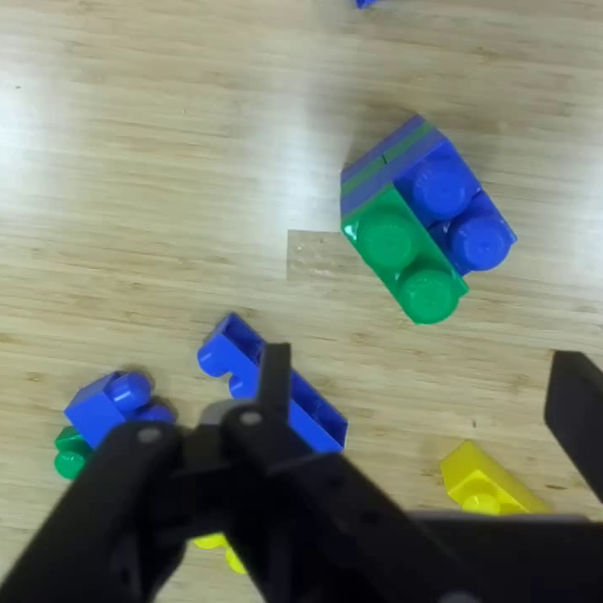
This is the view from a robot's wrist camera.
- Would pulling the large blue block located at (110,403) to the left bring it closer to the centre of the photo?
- no
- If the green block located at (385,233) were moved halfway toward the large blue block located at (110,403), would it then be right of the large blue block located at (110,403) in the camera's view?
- yes
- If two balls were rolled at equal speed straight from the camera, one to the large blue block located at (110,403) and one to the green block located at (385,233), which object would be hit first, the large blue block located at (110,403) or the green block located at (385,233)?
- the green block
